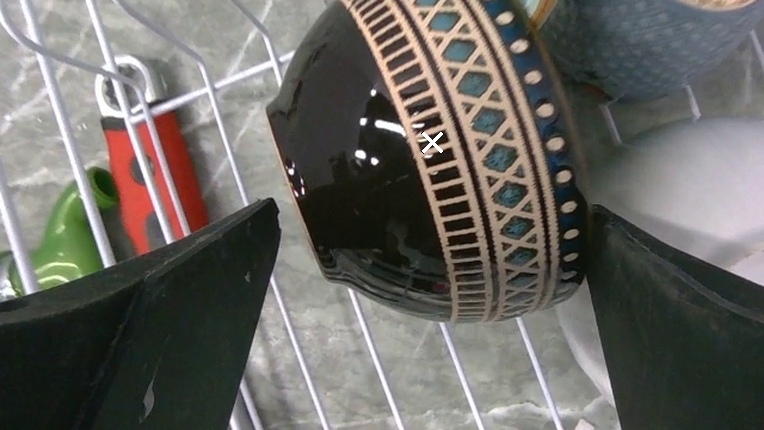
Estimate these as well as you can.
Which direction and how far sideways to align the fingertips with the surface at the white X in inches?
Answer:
Estimate: 0.1 in right.
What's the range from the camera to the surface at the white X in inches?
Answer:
Estimated at 4.3 in.
